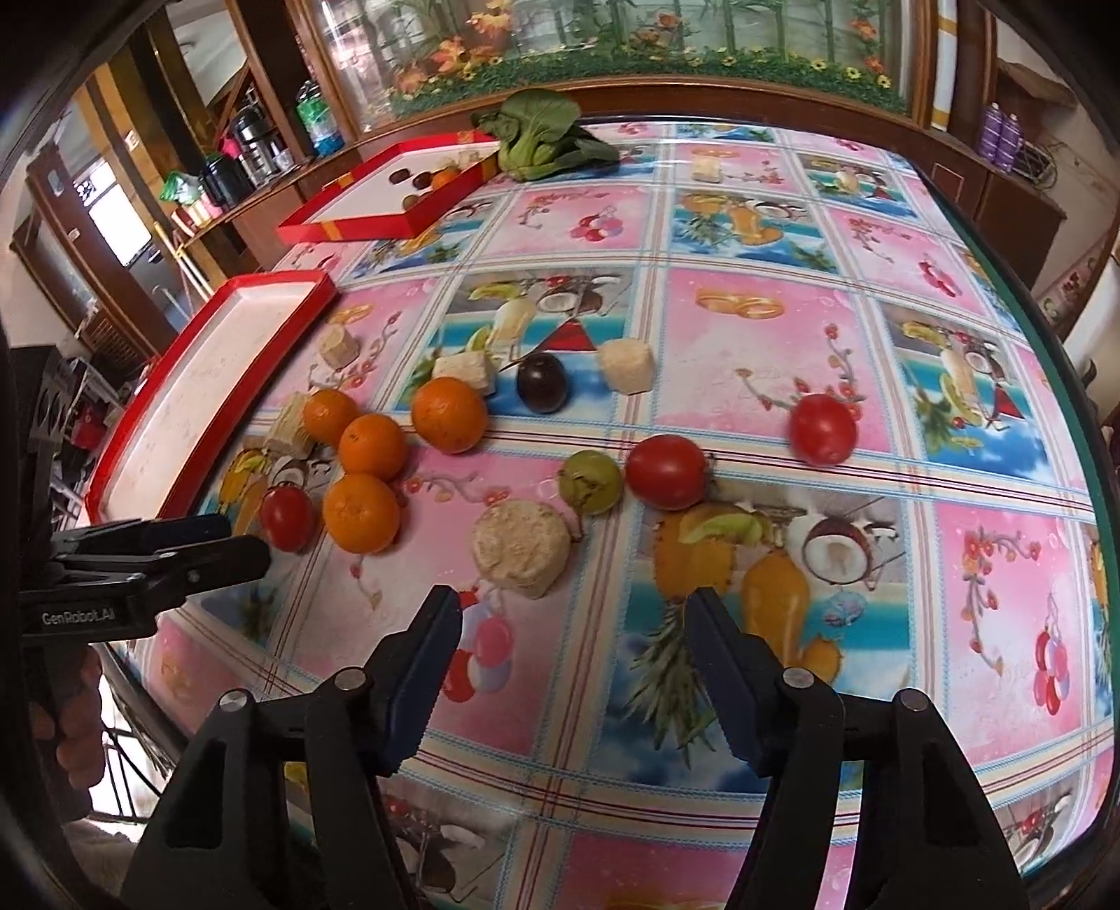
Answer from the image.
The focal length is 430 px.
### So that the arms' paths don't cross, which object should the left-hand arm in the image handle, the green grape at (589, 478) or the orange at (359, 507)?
the orange

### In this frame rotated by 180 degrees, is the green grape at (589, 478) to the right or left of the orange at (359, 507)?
left

